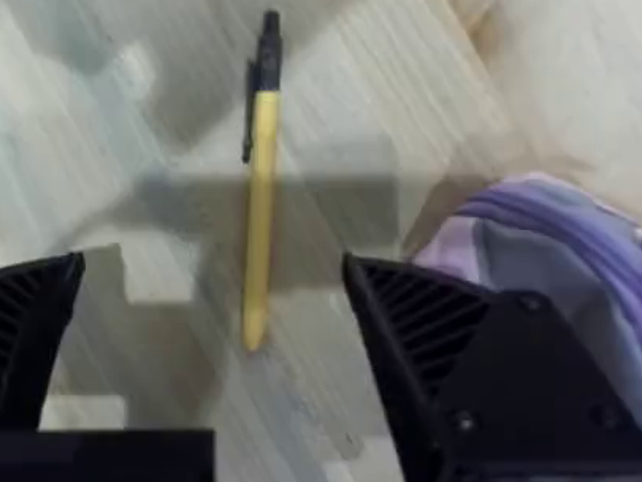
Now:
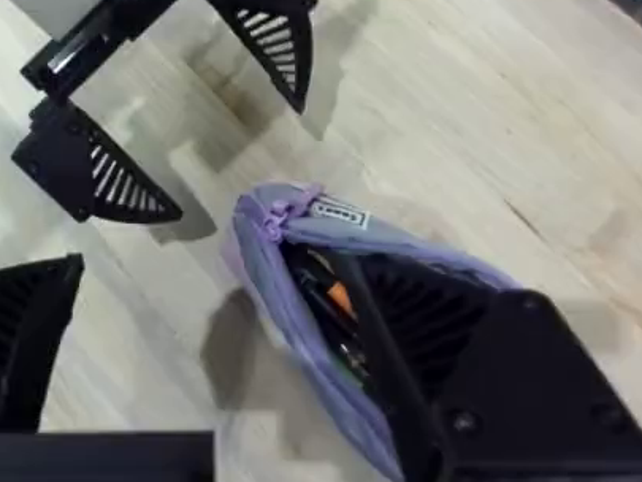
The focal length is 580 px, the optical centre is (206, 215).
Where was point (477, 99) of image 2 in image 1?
out of view
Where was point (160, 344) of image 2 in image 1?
[267, 388]
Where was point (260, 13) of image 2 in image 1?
out of view
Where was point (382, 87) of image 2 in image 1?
out of view
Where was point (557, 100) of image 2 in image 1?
out of view
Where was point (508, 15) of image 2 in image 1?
out of view
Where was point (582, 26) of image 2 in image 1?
out of view
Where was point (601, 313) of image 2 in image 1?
out of view
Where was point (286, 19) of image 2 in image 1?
out of view
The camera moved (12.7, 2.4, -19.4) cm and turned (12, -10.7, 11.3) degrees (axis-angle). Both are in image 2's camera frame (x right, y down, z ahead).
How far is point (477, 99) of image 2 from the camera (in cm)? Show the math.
Same point in image 1: out of view, so can't triangulate
Depth by eye ≈ 39.0 cm
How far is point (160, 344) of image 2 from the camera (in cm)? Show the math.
Same point in image 1: (267, 388)
Lens distortion: small
Without the rotation = (267, 388) rotated by (-12, 10.7, -11.3) degrees = (442, 513)
Shift in x = 442 - 160 = 282 px
Pixels from centre = 442 - 206 = 236 px
Depth = (focal length * move right - pixels from centre * move ahead) / shift = (580 * 12.7 - 236 * (-19.4)) / 282 = (7366 - (-4578.4)) / 282 = 11944.4 / 282 = 42.4 cm
